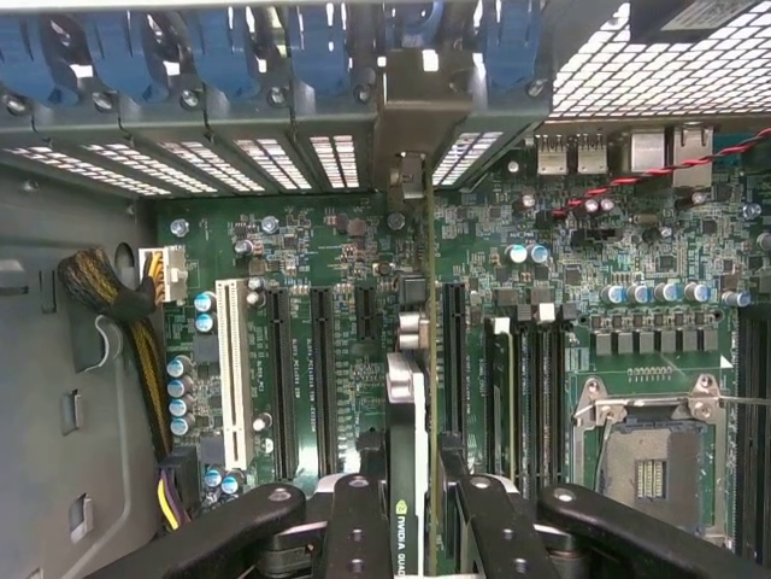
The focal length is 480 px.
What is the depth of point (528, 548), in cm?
7.7
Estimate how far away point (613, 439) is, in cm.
22.9
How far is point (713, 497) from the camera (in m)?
0.232
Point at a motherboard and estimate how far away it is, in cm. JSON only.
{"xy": [584, 332], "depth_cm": 22.6}
